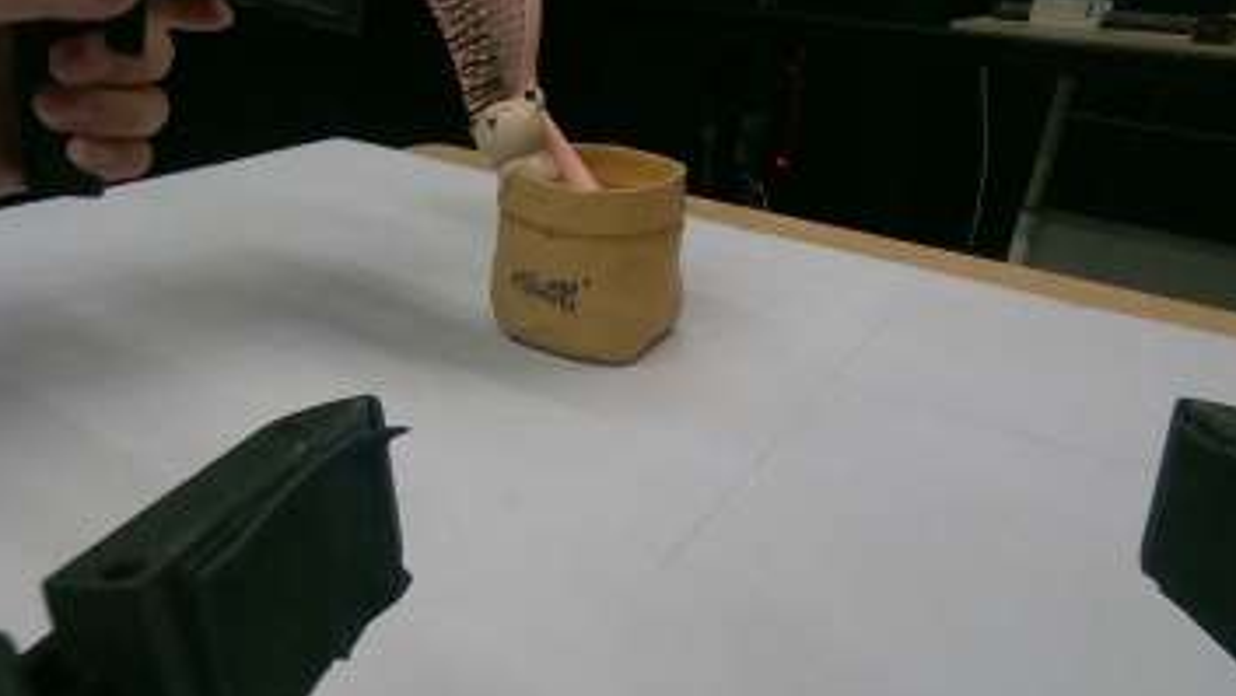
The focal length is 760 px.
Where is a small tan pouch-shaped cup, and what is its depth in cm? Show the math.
Position in the image: (586, 271)
Edge pixels: (498, 245), (676, 261)
Size in the image = sqrt((676 - 498)**2 + (261 - 245)**2) = 179 px
True size ~ 7.4 cm
Depth = focal length * true size / size in the image = 760 * 7.4 / 179 = 31.4 cm
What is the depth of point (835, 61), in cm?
177.2
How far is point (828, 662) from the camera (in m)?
0.195
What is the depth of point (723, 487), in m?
0.255
